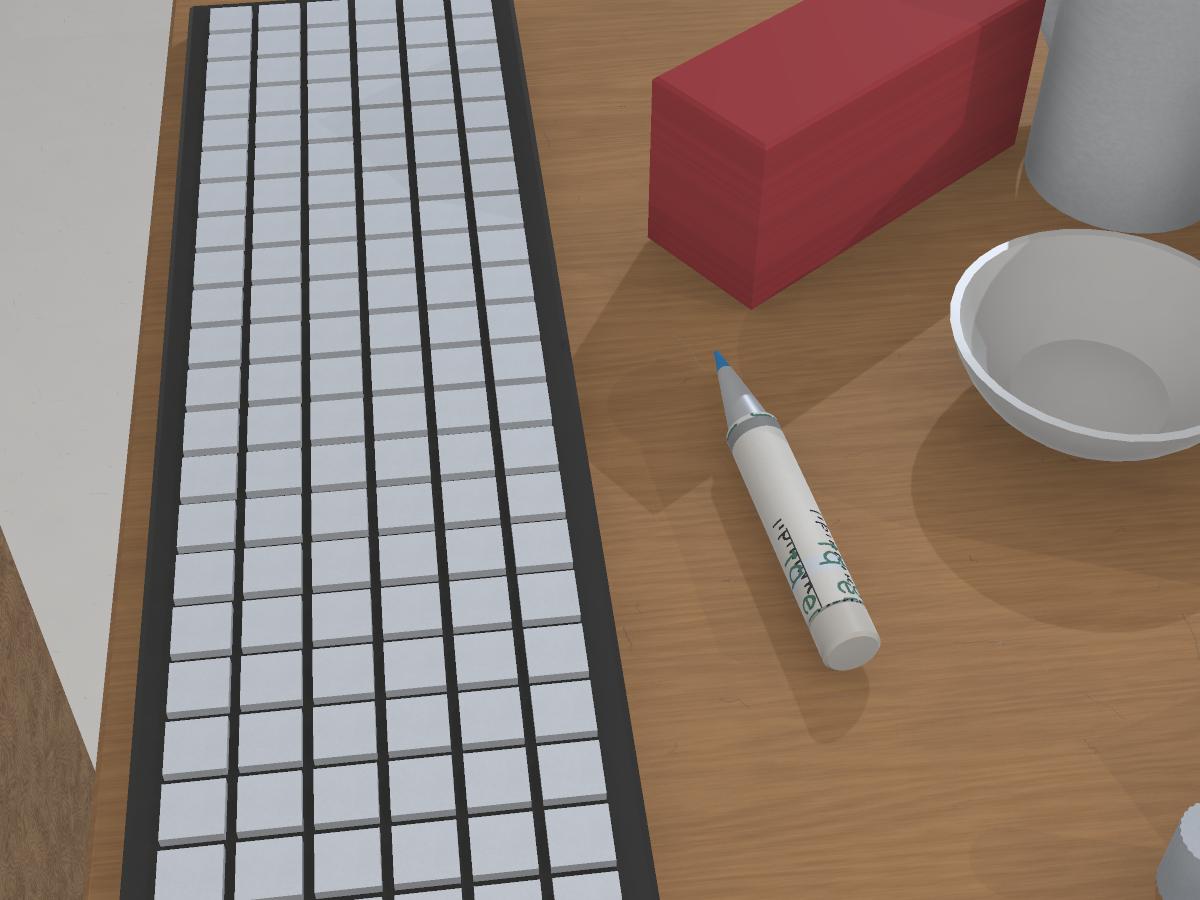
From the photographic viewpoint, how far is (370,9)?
675mm

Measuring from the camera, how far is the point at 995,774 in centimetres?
45.1

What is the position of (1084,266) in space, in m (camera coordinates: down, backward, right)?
(-0.060, -0.560, 0.160)

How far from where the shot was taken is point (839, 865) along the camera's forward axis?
43.2 centimetres

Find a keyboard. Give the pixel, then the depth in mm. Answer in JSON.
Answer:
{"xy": [372, 488], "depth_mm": 502}

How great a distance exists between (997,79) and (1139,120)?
0.180ft

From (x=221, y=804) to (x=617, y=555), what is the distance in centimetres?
13.9

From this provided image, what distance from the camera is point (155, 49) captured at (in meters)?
1.904

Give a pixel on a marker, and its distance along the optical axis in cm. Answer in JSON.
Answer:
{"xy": [796, 529], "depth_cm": 48.8}

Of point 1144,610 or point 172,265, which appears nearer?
point 1144,610

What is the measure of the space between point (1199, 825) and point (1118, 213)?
0.261 meters

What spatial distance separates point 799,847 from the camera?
436 millimetres

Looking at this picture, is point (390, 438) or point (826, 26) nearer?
point (390, 438)

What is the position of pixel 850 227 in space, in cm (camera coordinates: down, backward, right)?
(-7.7, -59.1, 8.7)

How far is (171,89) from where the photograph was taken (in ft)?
2.185

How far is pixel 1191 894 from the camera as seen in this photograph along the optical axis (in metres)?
0.416

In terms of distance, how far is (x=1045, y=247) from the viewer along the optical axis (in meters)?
0.556

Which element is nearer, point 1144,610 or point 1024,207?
point 1144,610

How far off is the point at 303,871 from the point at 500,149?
29.1cm
